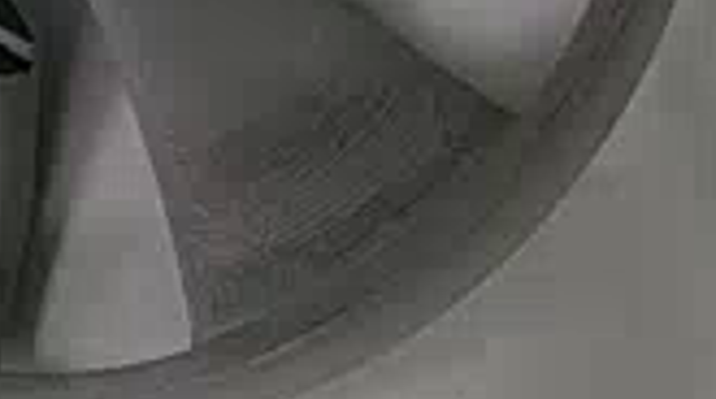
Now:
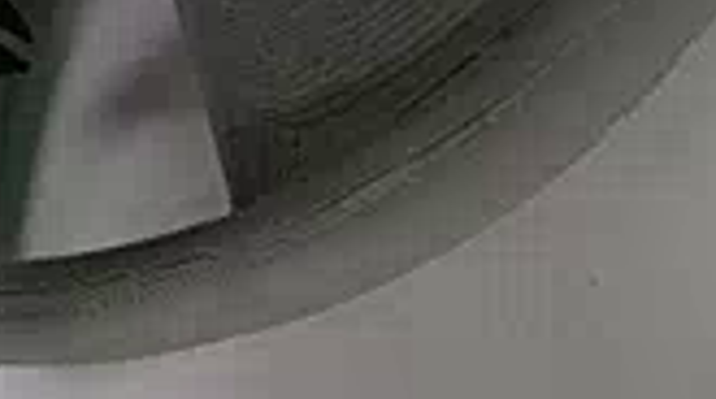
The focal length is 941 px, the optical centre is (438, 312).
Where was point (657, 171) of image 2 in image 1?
[514, 317]
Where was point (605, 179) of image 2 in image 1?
[474, 321]
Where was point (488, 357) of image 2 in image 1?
out of view
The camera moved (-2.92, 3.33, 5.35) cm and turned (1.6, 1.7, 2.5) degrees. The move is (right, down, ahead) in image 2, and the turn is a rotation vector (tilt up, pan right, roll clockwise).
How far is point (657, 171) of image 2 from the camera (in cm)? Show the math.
In image 1: (514, 317)
Lens distortion: small
Corrected for the turn = (514, 317) rotated by (-1.6, -1.7, -2.5) degrees = (487, 341)
Parallax in x = 487 - 657 = -170 px
Pixels from centre = 487 - 438 = 49 px
Depth = (focal length * move right - pixels from centre * move ahead) / parallax = (941 * (-2.92) - 49 * 5.35) / (-170) = (-2747.72 - 262.15) / (-170) = -3009.87 / (-170) = 17.7 cm
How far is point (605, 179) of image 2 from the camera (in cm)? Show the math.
In image 1: (474, 321)
Lens distortion: small
Corrected for the turn = (474, 321) rotated by (-1.6, -1.7, -2.5) degrees = (447, 346)
Parallax in y = 346 - 179 = 167 px
Pixels from centre = 346 - 312 = 34 px
Depth = (focal length * move down - pixels from centre * move ahead) / parallax = (941 * 3.33 - 34 * 5.35) / 167 = (3133.53 - 181.9) / 167 = 2951.63 / 167 = 17.7 cm
